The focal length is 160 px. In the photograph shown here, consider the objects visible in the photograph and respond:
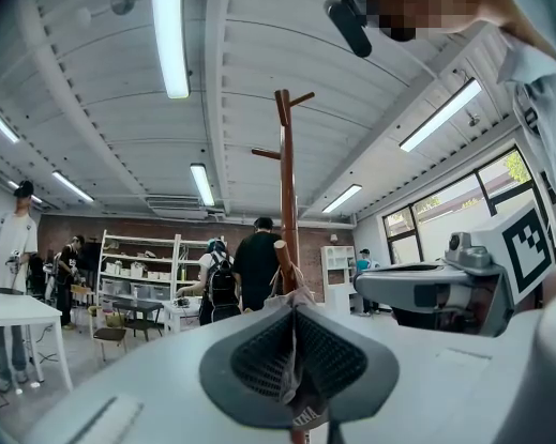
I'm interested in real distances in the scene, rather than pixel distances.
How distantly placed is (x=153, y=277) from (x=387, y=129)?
15.059ft

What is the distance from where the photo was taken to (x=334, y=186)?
2865mm

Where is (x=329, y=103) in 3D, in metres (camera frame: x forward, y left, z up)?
(1.508, -0.541, 1.323)

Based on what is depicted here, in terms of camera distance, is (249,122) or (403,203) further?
(403,203)

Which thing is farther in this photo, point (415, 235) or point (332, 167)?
point (415, 235)

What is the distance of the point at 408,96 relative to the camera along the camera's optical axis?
1.169 meters

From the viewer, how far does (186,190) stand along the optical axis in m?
3.156

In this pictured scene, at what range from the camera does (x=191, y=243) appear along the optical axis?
10.872ft

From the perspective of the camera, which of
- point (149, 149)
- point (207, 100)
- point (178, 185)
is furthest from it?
point (178, 185)

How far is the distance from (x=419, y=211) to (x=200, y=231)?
522.3cm

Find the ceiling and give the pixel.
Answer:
(272, 17)

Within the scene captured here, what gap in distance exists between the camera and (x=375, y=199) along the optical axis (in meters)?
3.592

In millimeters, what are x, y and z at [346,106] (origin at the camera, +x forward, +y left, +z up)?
(1518, -748, 1325)

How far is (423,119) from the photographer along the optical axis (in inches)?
56.35

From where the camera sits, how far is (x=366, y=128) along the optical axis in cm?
177.3

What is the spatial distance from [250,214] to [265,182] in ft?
4.297

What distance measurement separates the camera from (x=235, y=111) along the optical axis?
165.1cm

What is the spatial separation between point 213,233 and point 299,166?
2.625 meters
